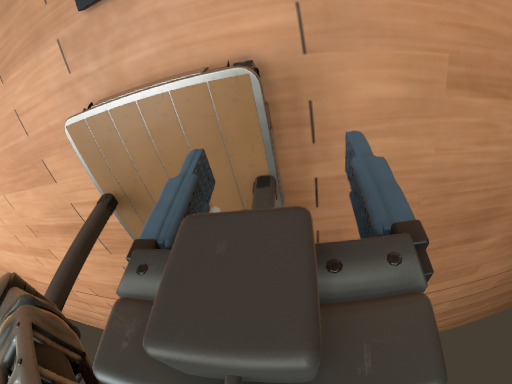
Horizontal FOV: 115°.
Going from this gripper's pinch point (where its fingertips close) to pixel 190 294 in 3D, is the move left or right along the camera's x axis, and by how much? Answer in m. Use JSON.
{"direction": "left", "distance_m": 0.024}

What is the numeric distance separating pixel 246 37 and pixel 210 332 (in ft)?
2.082

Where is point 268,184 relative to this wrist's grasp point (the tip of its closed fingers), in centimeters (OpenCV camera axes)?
(1.7, 0.4, 43.9)

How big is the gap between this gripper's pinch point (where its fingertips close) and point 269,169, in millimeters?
465

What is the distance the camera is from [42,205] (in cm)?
104.0

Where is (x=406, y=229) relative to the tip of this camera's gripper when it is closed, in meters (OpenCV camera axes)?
(0.041, 0.034, -0.078)

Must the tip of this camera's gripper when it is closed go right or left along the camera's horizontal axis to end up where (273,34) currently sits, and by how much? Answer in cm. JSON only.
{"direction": "right", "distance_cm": 2.9}

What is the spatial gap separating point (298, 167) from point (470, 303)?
84.58 inches

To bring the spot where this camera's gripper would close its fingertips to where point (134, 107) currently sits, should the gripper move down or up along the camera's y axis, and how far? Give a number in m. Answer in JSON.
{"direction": "up", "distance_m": 0.176}

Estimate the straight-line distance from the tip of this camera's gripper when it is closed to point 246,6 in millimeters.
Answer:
524

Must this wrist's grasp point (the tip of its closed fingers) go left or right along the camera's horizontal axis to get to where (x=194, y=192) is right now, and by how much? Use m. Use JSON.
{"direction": "left", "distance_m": 0.046}

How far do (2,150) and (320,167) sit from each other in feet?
4.819

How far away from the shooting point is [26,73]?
57.3 centimetres

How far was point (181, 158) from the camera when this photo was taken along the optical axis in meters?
0.615

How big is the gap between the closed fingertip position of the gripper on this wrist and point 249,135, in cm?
41.8

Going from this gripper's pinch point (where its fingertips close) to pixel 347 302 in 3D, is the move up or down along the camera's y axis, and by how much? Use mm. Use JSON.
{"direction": "down", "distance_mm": 49}

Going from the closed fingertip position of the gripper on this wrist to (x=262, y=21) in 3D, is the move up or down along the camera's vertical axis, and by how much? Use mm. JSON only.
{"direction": "up", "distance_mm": 379}

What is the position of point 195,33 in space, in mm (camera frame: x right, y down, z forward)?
(-149, -390, 531)

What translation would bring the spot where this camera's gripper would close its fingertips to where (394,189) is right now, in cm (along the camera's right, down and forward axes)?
(4.6, 2.0, -6.0)

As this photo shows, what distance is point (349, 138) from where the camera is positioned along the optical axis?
0.133m
